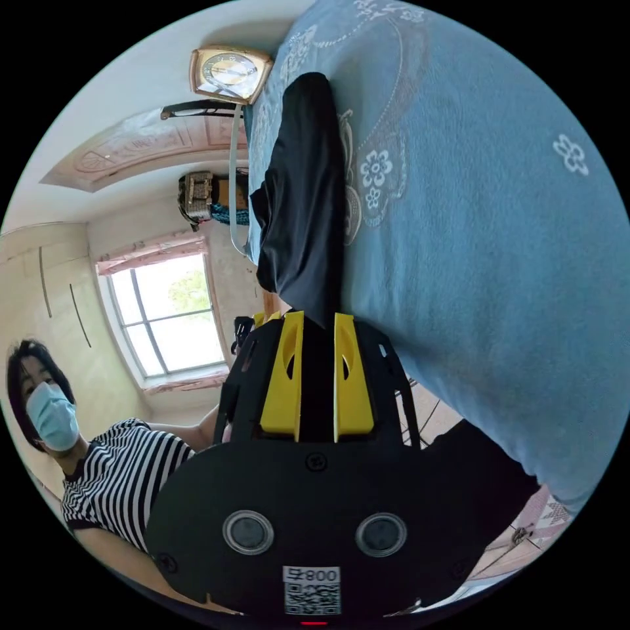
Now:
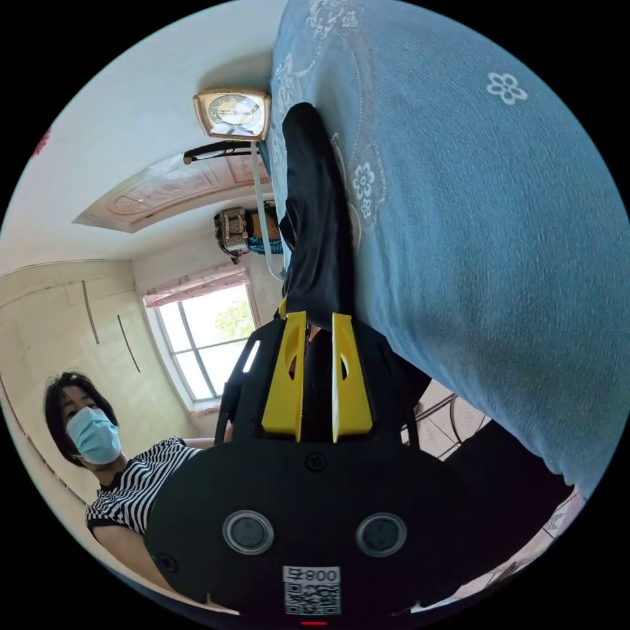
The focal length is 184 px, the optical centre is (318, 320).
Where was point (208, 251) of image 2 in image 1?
[168, 215]
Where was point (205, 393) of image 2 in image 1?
[157, 369]
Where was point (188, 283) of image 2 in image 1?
[142, 250]
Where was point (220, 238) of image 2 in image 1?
[182, 202]
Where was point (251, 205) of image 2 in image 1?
[220, 170]
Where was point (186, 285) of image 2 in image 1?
[140, 252]
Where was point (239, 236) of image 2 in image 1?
[202, 202]
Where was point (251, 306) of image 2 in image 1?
[206, 278]
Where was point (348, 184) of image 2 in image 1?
[353, 167]
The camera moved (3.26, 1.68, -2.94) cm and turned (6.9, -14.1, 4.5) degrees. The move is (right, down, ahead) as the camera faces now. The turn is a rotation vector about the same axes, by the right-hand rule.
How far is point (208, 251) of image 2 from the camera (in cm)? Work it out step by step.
Same point in image 1: (168, 215)
Lens distortion: too large to triangulate
Depth by eye ~ 300.3 cm
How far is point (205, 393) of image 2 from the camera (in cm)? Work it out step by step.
Same point in image 1: (157, 369)
Lens distortion: too large to triangulate
Depth by eye ~ 429.1 cm
